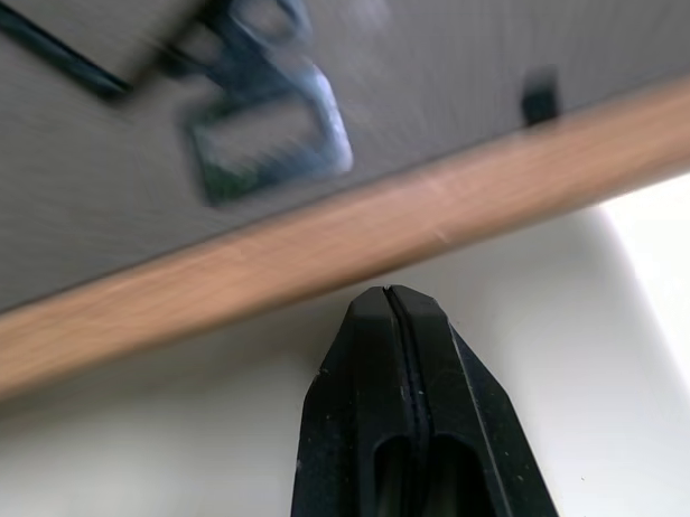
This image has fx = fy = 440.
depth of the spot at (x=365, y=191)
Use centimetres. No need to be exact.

About 8 cm

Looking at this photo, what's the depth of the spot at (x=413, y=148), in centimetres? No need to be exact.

About 8 cm

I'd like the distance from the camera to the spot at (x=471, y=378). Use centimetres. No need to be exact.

About 7 cm

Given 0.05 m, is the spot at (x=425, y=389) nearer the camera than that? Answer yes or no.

No

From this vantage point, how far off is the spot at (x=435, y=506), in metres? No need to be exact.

About 0.06 m

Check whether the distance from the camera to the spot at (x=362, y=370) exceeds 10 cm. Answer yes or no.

No

